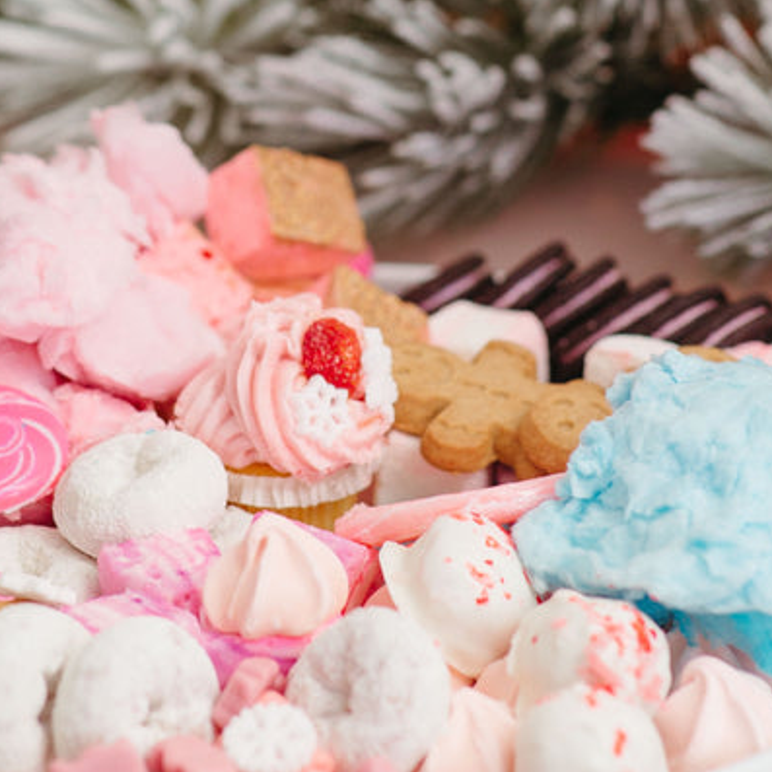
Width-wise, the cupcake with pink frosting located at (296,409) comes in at 6.9 cm.
